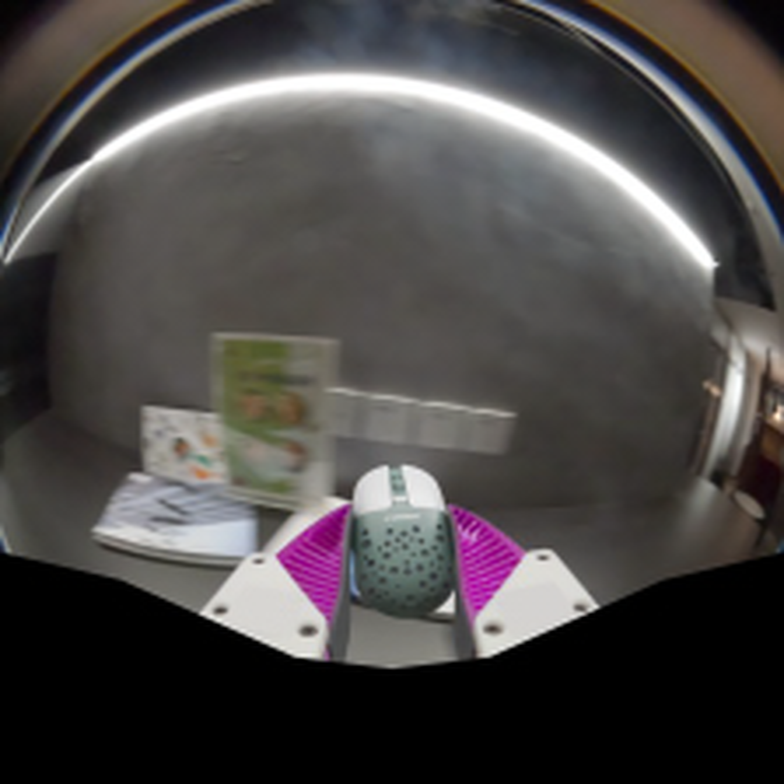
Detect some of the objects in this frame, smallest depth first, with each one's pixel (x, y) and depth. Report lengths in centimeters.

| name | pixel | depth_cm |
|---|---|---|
| white book | [152, 516] | 36.5 |
| green framed poster | [271, 407] | 47.8 |
| white patterned card | [183, 446] | 51.4 |
| white power socket | [344, 404] | 55.7 |
| white power socket | [386, 418] | 56.8 |
| white power socket | [439, 425] | 57.9 |
| white power socket | [488, 428] | 58.7 |

